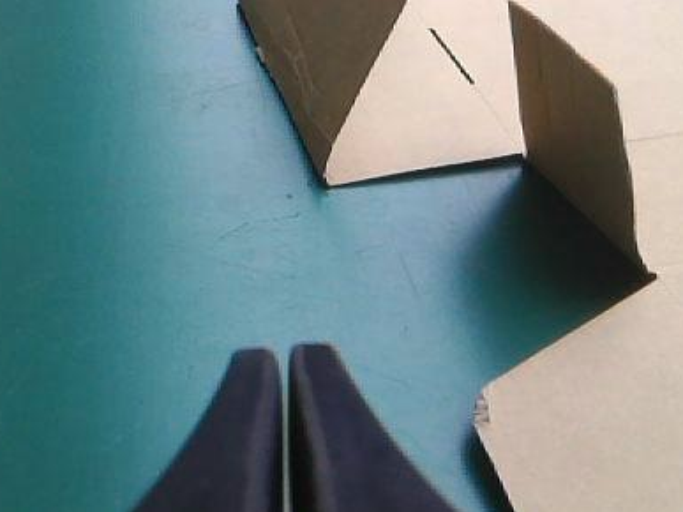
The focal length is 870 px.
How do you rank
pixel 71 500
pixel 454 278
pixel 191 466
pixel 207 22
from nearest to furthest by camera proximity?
pixel 191 466
pixel 71 500
pixel 454 278
pixel 207 22

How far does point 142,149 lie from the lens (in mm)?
405

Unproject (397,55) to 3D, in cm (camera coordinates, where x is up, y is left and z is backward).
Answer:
(11.2, -3.2, -48.4)

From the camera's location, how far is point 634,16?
1.755ft

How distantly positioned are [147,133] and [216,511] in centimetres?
35.4

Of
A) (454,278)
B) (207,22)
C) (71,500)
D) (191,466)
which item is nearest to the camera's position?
(191,466)

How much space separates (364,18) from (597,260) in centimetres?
14.4

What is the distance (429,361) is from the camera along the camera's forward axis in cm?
33.3

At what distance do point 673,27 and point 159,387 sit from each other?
0.387 m

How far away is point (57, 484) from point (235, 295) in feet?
0.323

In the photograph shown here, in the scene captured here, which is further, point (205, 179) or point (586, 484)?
point (205, 179)

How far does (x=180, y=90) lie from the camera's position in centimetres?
44.1

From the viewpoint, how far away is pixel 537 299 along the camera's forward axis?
0.362 meters

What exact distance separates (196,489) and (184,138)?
34.6cm

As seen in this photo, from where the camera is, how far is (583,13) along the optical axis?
0.533m

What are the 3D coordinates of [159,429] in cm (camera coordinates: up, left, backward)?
(-5.9, 6.2, -30.1)

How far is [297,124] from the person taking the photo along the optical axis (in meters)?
0.427

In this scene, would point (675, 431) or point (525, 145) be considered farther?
point (525, 145)

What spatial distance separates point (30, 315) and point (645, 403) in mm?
228

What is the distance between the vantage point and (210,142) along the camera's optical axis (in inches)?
16.29

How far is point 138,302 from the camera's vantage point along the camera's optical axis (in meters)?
0.339

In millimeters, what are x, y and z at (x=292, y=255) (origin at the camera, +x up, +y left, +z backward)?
(0, 21, -365)

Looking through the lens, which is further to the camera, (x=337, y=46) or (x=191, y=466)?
(x=337, y=46)
